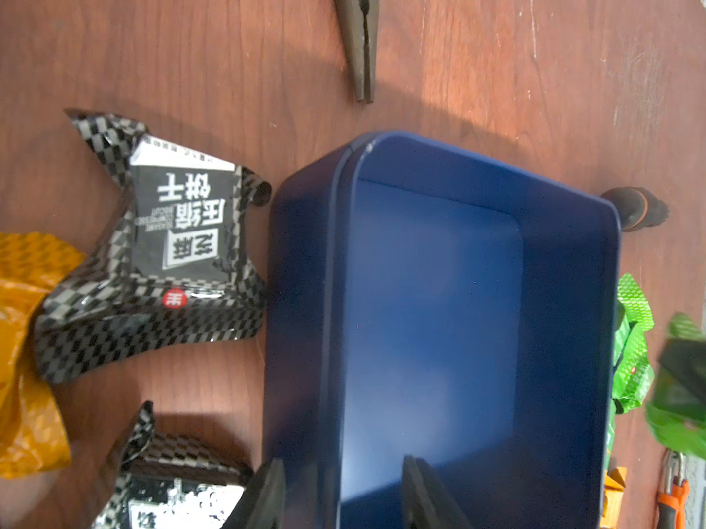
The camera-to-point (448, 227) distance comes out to 19.9 cm.
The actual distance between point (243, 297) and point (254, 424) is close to 5.7 cm.
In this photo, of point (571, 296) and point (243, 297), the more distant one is point (571, 296).
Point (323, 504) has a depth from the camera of 9.7 cm.
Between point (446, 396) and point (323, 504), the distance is 12.2 cm.
